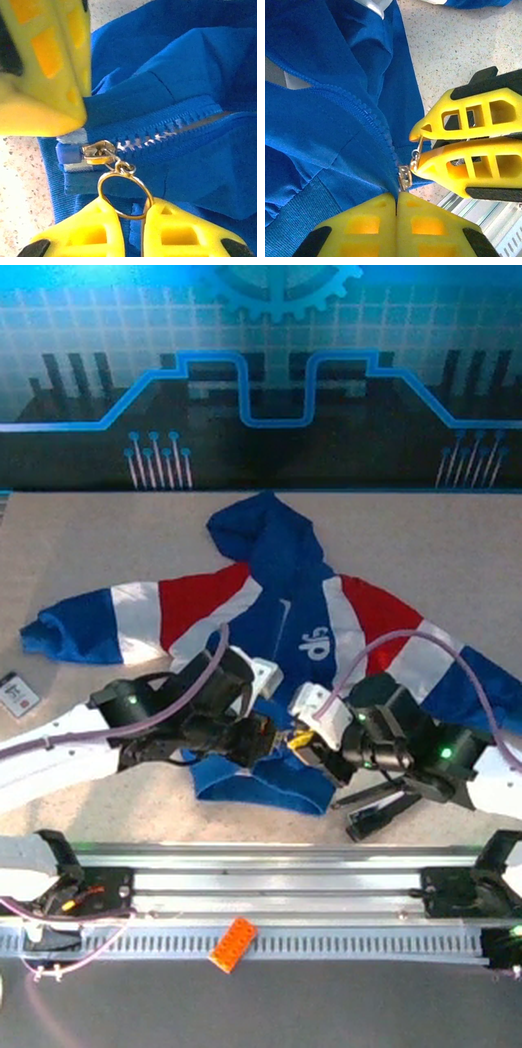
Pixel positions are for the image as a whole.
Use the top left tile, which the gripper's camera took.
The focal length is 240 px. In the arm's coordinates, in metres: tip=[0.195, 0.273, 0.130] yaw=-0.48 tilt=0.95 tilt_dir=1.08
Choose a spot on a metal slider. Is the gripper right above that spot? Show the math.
Metal slider: pixel (97, 153)
Where the gripper would land: (133, 233)
Offset right in the image ≈ -0.012 m
Offset up in the image ≈ 0.017 m
Image right, in the arm's axes = (cos(yaw), sin(yaw)) = (cos(-0.48), sin(-0.48)) = (0.887, -0.462)
Image up, in the arm's axes = (-sin(yaw), cos(yaw)) = (0.462, 0.887)
Move = offset right * image right + offset up * image up = -0.012 * (0.887, -0.462) + 0.017 * (0.462, 0.887) = (-0.003, 0.021) m
Target = tip + move = (0.195, 0.273) + (-0.003, 0.021) = (0.192, 0.294) m
Length of the move = sqrt((-0.003)^2 + 0.021^2) = 0.021 m
Lined up (within 0.02 m)? 0.021 >= 0.02, so no
